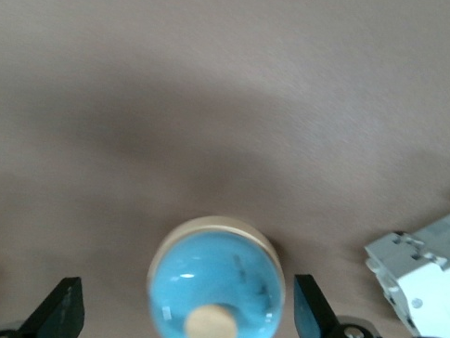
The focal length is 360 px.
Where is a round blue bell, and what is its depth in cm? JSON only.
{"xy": [214, 302], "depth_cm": 14.1}
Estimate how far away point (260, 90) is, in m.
0.164
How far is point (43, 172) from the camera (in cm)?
17.4
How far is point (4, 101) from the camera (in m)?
0.170
